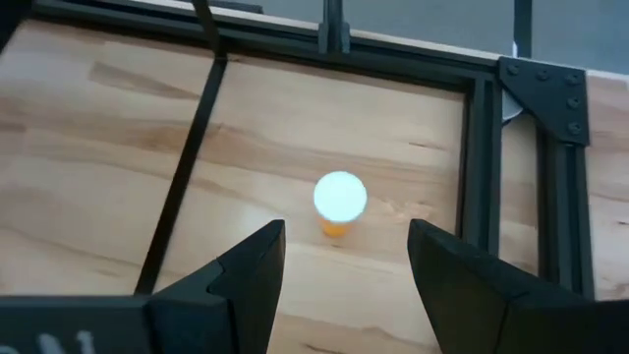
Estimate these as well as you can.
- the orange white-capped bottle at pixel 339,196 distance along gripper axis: 5 cm
